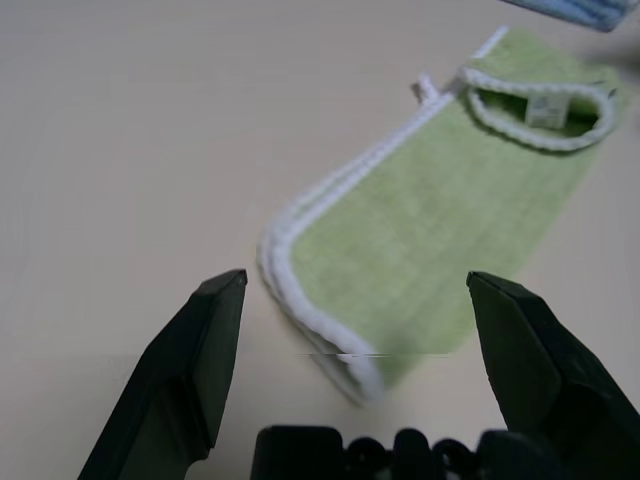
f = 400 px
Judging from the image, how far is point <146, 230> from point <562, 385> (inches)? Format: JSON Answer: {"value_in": 9.4}
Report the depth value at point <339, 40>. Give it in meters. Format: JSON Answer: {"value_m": 0.407}
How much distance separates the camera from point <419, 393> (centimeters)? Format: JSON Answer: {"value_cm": 19.4}
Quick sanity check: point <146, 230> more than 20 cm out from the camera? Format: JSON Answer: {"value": true}
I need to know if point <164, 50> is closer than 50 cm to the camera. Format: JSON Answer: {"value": true}
